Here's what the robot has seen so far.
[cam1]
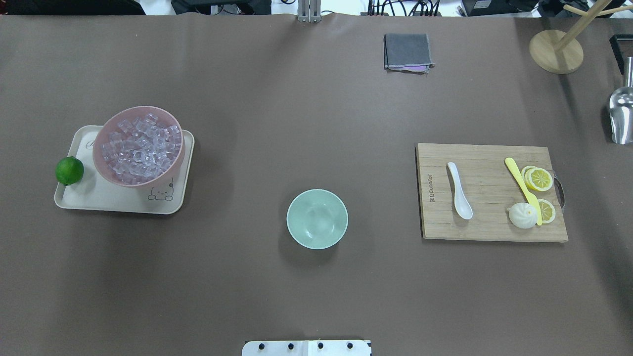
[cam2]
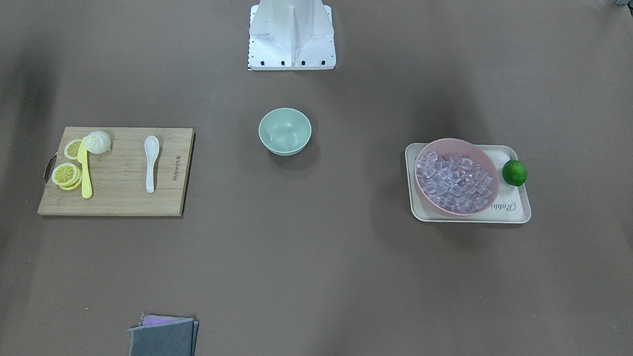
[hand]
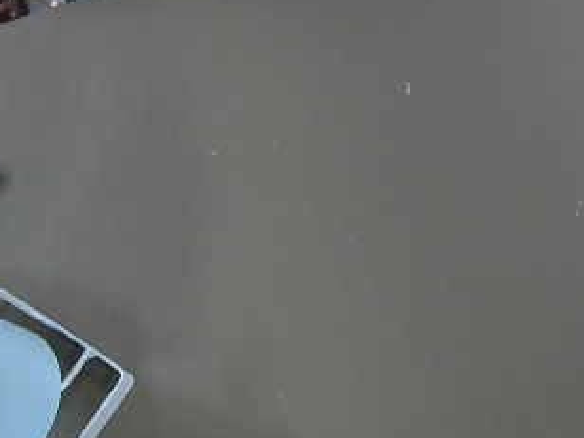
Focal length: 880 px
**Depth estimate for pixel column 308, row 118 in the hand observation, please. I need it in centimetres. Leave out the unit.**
52.5

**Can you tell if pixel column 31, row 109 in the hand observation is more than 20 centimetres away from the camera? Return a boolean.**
true

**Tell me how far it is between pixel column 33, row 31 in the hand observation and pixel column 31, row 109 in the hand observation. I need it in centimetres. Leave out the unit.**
5.6

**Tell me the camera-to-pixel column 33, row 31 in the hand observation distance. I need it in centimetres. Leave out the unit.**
58.9

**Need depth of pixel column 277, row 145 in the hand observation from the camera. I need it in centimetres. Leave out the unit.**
52.2

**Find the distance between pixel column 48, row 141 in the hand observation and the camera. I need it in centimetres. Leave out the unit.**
55.4

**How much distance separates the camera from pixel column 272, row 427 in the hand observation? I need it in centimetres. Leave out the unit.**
45.5

